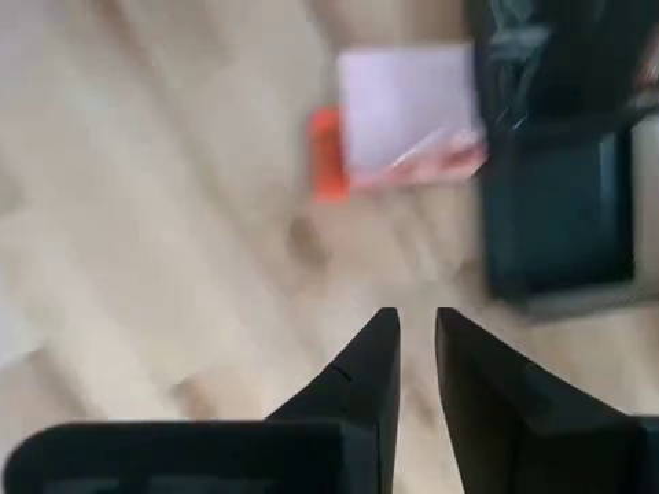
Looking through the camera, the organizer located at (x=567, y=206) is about 26.2 cm away.
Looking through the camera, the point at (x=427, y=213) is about 25.7 cm away.
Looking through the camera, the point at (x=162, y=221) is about 24.7 cm away.
